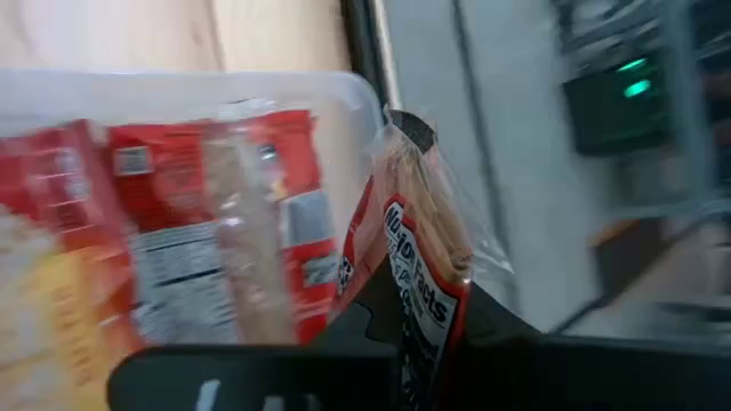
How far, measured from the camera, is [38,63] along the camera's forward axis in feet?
0.561

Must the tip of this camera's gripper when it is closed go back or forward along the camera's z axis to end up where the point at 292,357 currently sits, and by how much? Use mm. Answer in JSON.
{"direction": "back", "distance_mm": 75}

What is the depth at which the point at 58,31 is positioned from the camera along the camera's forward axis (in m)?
0.179

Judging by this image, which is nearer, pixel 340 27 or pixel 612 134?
pixel 340 27

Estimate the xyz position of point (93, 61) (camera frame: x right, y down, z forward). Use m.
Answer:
(-0.140, -0.074, 0.185)

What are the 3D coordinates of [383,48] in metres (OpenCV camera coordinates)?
(0.012, -0.121, 0.279)

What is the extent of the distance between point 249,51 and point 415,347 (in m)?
0.225

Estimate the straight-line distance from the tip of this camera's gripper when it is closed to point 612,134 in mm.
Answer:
2973

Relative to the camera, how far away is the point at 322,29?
0.275 meters

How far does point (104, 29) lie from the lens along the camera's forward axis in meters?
0.192

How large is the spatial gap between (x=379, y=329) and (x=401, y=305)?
12mm

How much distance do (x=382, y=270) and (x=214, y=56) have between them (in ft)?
0.650

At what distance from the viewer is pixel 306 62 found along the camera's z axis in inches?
10.29

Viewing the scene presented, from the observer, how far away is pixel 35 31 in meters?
0.174

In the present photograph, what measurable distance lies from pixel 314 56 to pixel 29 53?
0.158 m

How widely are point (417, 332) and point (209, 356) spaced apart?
0.049 metres

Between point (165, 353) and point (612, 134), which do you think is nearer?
point (165, 353)

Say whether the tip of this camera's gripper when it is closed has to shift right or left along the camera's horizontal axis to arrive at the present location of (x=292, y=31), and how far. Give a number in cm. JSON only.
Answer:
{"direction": "left", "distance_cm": 6.4}

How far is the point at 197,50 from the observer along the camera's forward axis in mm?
218

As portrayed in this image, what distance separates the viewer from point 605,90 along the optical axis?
8.202 ft

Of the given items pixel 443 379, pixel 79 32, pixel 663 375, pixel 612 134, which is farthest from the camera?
pixel 612 134

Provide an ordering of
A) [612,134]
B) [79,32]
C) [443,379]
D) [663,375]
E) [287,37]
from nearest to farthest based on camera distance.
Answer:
1. [663,375]
2. [443,379]
3. [79,32]
4. [287,37]
5. [612,134]

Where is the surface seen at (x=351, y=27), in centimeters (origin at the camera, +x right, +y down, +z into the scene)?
(-1.3, -13.9, 28.2)

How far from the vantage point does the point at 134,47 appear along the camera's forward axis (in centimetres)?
19.8

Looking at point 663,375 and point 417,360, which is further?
point 417,360

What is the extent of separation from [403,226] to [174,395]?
5.9 cm

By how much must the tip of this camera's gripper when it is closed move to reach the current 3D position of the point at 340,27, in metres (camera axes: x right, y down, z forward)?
(-0.032, -0.159, 0.178)
